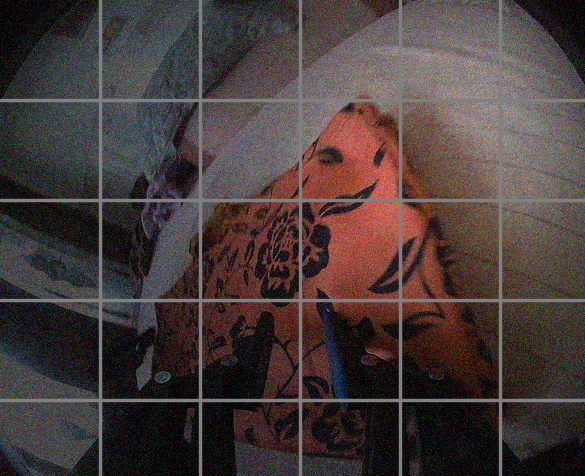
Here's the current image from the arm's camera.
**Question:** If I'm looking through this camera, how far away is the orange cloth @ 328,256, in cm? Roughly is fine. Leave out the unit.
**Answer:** 13

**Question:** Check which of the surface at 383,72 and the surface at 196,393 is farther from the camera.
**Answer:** surface at 383,72

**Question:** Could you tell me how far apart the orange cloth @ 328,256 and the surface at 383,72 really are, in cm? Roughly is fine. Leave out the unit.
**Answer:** 25

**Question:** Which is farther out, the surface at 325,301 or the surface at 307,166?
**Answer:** surface at 307,166

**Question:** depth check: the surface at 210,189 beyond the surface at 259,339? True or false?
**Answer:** True

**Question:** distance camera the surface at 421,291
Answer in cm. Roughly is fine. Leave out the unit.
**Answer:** 9

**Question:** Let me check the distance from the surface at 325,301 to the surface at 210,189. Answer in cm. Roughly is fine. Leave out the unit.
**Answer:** 41

